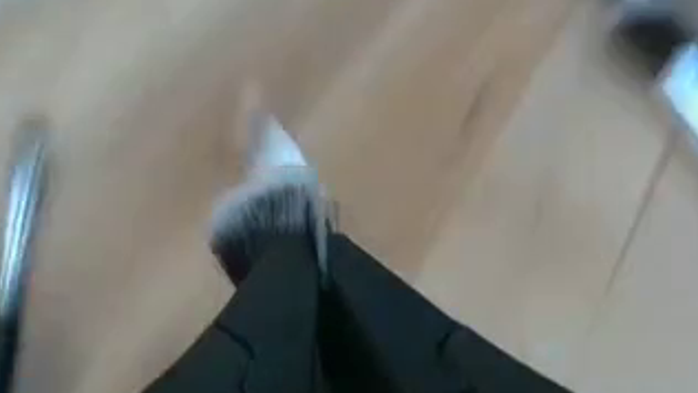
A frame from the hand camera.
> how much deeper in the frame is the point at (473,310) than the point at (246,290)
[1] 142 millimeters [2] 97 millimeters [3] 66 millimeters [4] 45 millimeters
2
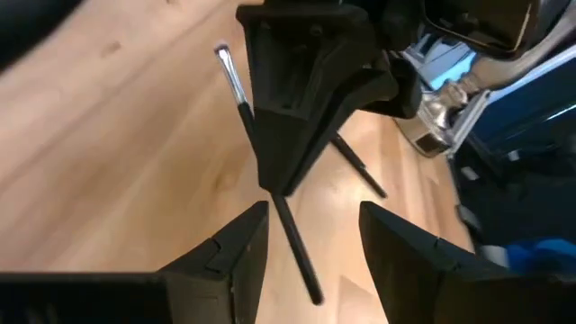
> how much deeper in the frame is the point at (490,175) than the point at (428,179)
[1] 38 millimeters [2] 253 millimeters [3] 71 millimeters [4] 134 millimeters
2
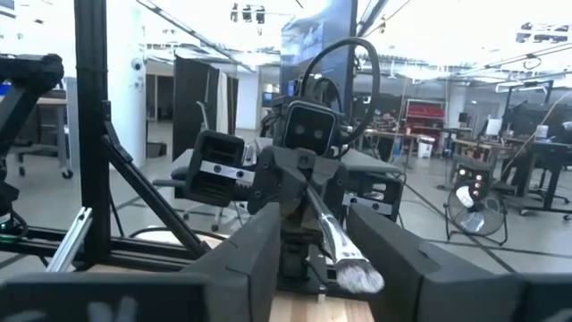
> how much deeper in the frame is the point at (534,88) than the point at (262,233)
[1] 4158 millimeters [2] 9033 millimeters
1
